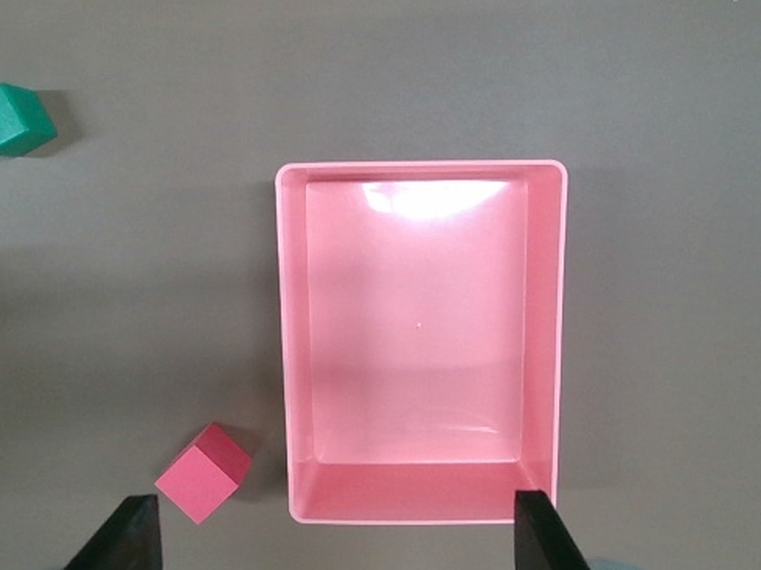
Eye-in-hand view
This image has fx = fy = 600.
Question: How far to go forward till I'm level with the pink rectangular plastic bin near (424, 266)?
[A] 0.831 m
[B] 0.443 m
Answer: [B] 0.443 m

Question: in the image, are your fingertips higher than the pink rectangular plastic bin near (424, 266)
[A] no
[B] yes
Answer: [A] no

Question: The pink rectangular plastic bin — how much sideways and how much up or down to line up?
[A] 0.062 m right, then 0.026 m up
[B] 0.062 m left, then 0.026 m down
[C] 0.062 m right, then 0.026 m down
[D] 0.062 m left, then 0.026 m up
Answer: [A] 0.062 m right, then 0.026 m up

